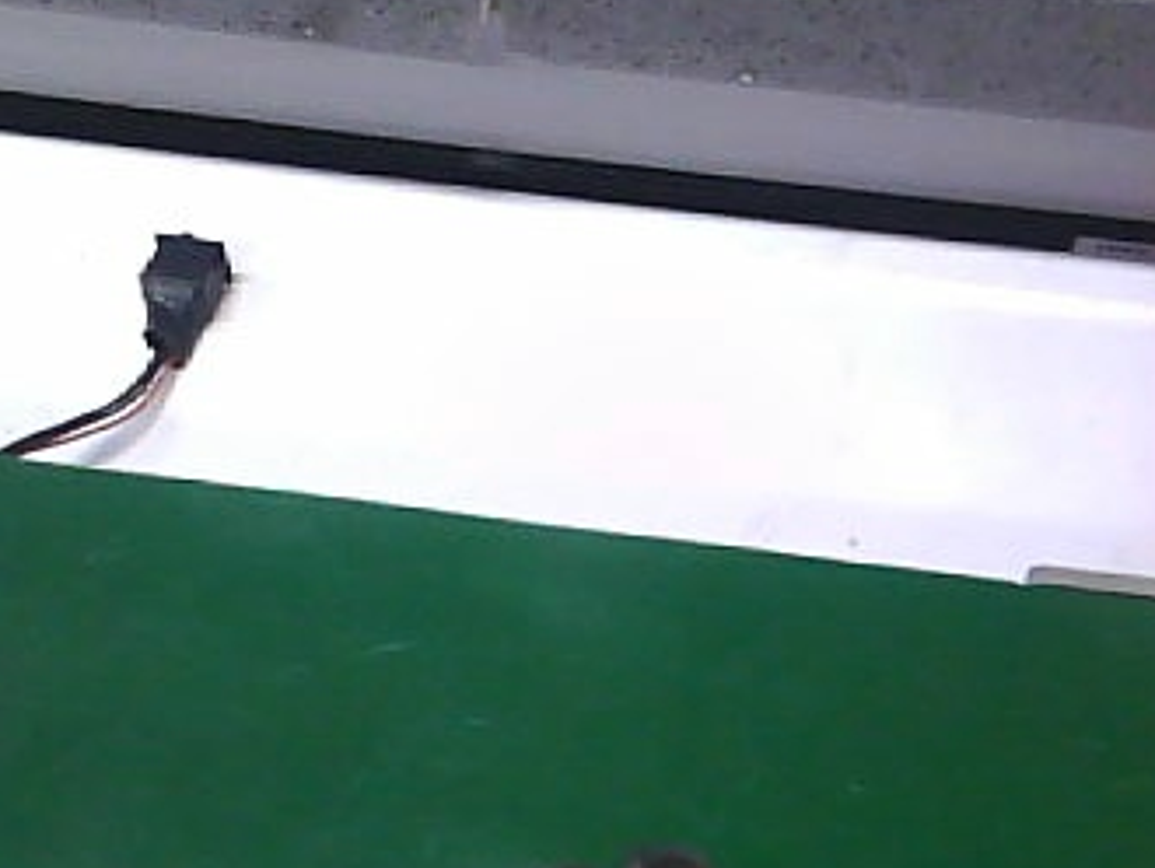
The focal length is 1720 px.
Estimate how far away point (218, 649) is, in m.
0.347
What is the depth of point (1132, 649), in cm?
34.7
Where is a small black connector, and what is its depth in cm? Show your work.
Position in the image: (187, 274)
Endpoints: (154, 347), (204, 239)
Size in the image = sqrt((204 - 154)^2 + (347 - 239)^2) = 119 px
True size ≈ 3.6 cm
Depth = focal length * true size / size in the image = 1720 * 3.6 / 119 = 52.0 cm
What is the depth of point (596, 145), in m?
0.523
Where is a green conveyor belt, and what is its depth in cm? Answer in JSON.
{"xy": [71, 831], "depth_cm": 32.3}
